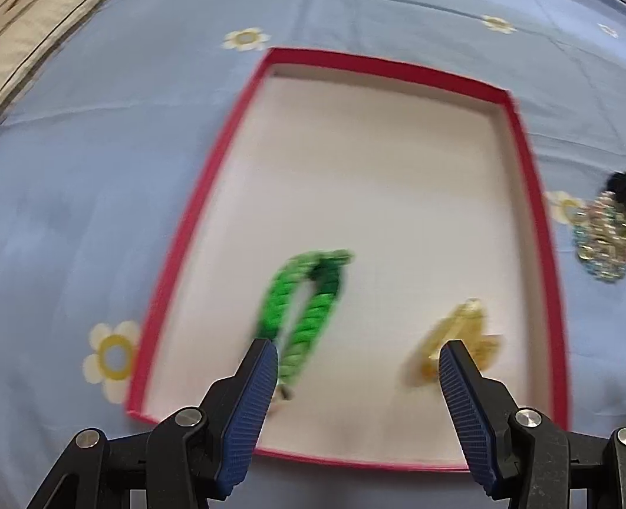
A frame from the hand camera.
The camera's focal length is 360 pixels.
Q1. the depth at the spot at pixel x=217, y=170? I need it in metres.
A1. Estimated at 0.224 m.

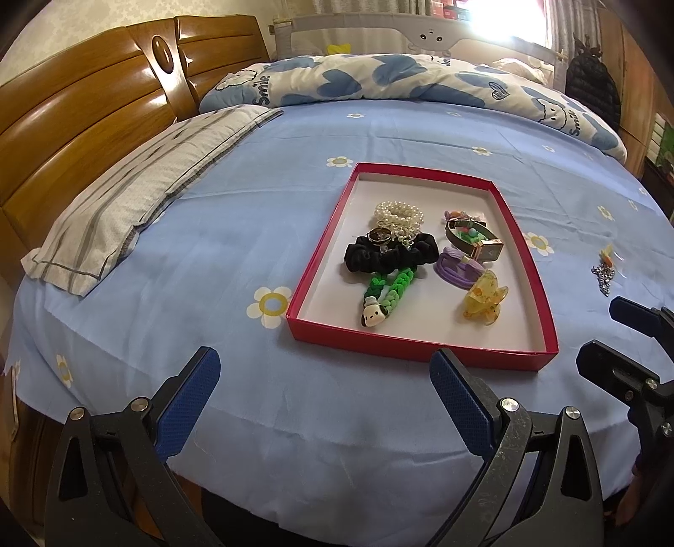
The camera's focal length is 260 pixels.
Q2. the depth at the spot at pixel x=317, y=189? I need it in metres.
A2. Estimated at 0.362 m.

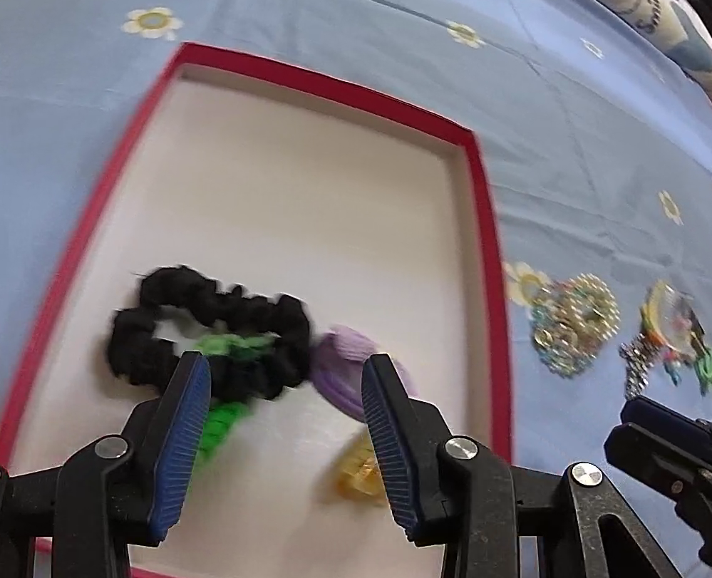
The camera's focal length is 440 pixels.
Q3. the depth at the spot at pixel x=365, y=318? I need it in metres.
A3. Estimated at 0.227 m.

